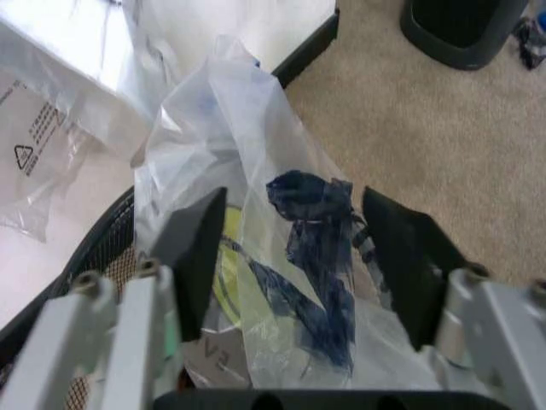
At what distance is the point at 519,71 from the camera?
0.61m

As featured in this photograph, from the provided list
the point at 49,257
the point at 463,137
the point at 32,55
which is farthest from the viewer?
the point at 463,137

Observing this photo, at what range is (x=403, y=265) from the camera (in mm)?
103

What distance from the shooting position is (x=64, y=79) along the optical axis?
0.21 m

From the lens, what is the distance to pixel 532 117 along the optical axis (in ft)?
1.84

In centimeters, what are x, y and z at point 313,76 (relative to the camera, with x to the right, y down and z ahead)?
(9.6, -22.1, 63.5)

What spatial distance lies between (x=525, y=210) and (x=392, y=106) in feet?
0.90

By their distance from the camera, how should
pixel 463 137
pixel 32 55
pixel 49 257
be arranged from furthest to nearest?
pixel 463 137, pixel 49 257, pixel 32 55

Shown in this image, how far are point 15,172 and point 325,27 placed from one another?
0.59 meters

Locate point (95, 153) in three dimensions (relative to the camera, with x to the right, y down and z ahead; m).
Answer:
(-0.235, -0.052, 0.368)

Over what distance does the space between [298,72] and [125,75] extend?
1.494ft

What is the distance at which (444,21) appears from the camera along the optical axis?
0.59 metres

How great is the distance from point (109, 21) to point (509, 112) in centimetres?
71.4

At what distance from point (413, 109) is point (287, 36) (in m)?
0.29

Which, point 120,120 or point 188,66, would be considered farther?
point 188,66

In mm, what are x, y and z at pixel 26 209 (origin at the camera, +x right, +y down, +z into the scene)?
(-231, 3, 259)

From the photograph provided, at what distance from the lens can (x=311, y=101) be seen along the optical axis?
0.61m

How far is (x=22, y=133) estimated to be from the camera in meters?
0.24

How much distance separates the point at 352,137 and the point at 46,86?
49.0 cm

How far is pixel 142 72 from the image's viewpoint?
25.6 cm

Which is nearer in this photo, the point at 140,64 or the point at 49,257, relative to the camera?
the point at 140,64

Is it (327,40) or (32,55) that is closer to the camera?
(32,55)

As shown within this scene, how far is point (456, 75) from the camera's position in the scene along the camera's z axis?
617 mm
